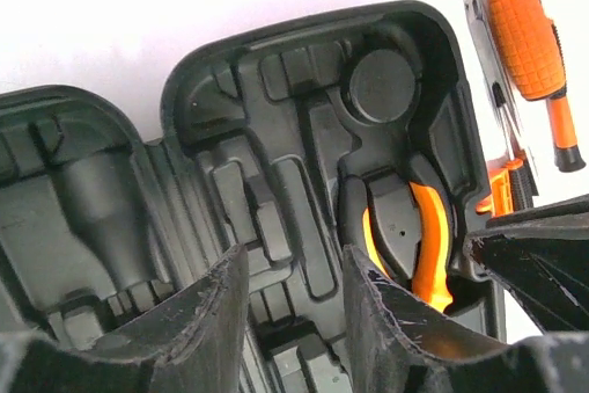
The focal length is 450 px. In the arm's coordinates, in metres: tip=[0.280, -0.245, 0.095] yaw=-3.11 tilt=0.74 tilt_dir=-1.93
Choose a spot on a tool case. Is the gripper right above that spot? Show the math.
Tool case: pixel (70, 224)
Where the gripper would land: (248, 212)
Offset right in the picture ≈ -0.077 m
Offset up in the picture ≈ 0.002 m
Picture right, in the arm's axes = (cos(yaw), sin(yaw)) = (cos(-3.11), sin(-3.11)) = (-1.000, -0.032)
Picture up, in the arm's axes = (-sin(yaw), cos(yaw)) = (0.032, -1.000)
Move = offset right × picture right + offset up × picture up = -0.077 × (-1.000, -0.032) + 0.002 × (0.032, -1.000) = (0.077, 0.000) m
Goal = tip + move = (0.280, -0.245) + (0.077, 0.000) = (0.357, -0.245) m
Distance to move = √(0.077² + 0.000²) = 0.077 m
Lined up (within 0.02 m)? 0.077 ≥ 0.02, so no
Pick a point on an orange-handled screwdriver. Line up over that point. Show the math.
Orange-handled screwdriver: pixel (524, 33)
Where the gripper would land: (248, 212)
Offset right in the picture ≈ 0.157 m
Offset up in the picture ≈ 0.088 m
Picture right, in the arm's axes = (cos(yaw), sin(yaw)) = (cos(-3.11), sin(-3.11)) = (-1.000, -0.032)
Picture up, in the arm's axes = (-sin(yaw), cos(yaw)) = (0.032, -1.000)
Move = offset right × picture right + offset up × picture up = 0.157 × (-1.000, -0.032) + 0.088 × (0.032, -1.000) = (-0.154, -0.093) m
Goal = tip + move = (0.280, -0.245) + (-0.154, -0.093) = (0.126, -0.338) m
Distance to move = √((-0.154)² + (-0.093)²) = 0.180 m
Lined up before the move (within 0.02 m)? 0.180 ≥ 0.02, so no
